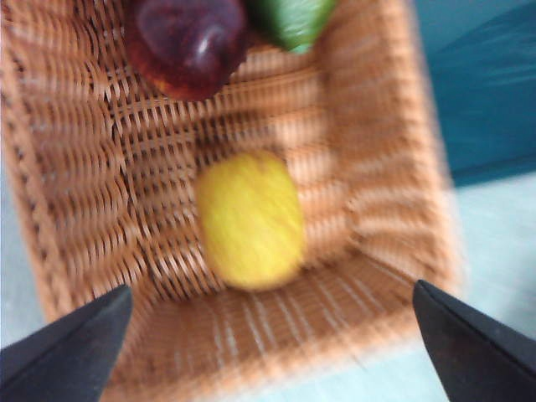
How far must I push the gripper forward so the fingertips line up with the red fruit at (x=187, y=45) (inches)? Return JSON.
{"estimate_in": 3.1}
Let me know the depth of the green fruit at (x=293, y=24). Report lengths in inches. Return JSON.
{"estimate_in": 7.4}
gripper has to go left to reach the red fruit at (x=187, y=45)? Return JSON.
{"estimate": true}
